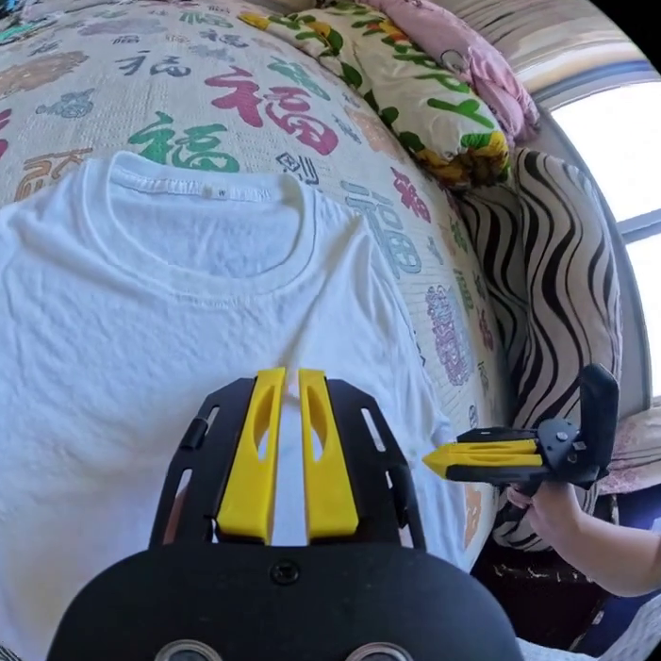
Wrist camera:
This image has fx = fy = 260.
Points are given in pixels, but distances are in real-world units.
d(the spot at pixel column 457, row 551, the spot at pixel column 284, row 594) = 52.3 cm.
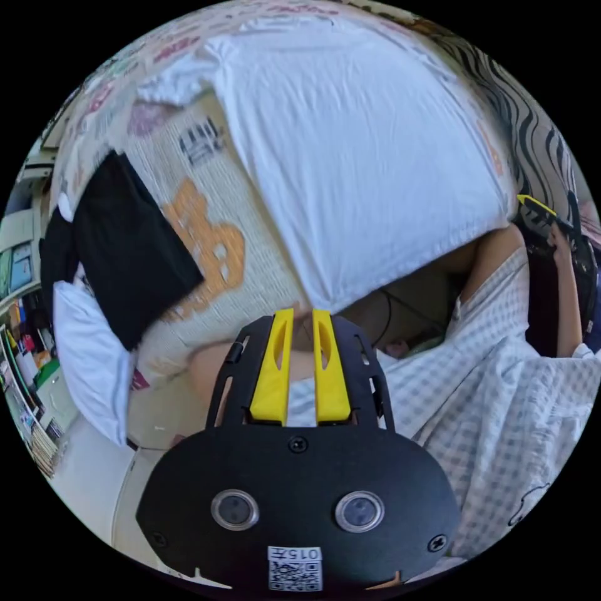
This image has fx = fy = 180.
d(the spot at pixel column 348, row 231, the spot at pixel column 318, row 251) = 6.0 cm.
